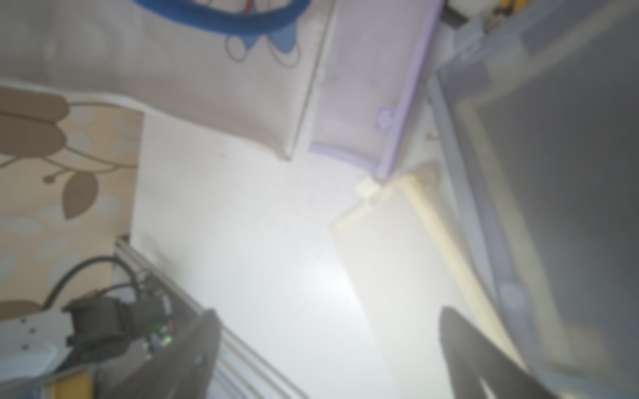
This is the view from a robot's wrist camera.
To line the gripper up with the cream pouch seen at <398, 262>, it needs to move 7 centimetres to the right.
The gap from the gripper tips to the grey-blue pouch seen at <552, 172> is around 16 centimetres.
